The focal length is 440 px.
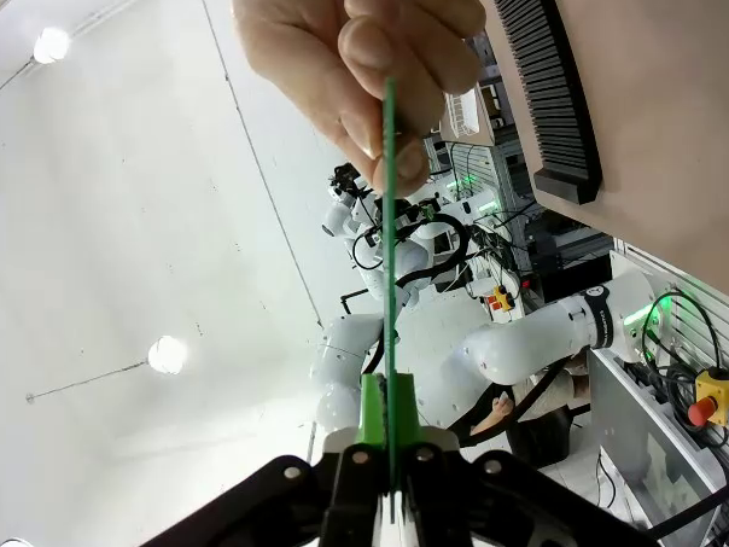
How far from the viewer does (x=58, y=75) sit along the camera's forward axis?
3998 mm

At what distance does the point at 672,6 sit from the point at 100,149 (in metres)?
5.513

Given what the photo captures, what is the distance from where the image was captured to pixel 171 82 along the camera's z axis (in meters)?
4.391

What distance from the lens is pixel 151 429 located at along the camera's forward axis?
15.191 feet

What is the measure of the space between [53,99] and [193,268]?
2.882 m

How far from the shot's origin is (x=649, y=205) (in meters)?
0.467

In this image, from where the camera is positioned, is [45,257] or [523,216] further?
[45,257]

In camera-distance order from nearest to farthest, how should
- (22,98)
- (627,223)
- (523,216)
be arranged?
(627,223) < (523,216) < (22,98)

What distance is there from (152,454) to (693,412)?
195.28 inches

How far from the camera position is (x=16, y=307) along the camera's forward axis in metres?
3.603

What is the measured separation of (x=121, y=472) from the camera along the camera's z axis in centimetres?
389.5

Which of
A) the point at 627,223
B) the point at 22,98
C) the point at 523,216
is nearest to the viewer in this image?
the point at 627,223

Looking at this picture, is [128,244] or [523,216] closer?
[523,216]

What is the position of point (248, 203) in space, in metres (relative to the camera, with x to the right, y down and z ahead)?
(-1.401, -0.842, 5.048)

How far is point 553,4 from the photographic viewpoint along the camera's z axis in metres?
0.492

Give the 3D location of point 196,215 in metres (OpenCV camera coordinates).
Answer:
(-2.023, -0.698, 4.921)

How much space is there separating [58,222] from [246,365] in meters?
3.115

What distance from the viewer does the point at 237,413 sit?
4616 millimetres

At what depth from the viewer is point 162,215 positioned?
4.806 meters

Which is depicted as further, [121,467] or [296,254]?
[296,254]

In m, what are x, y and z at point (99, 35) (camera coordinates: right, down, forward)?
(-3.234, -2.891, 4.014)

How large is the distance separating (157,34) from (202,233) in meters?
2.518

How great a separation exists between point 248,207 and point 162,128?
1.430 m
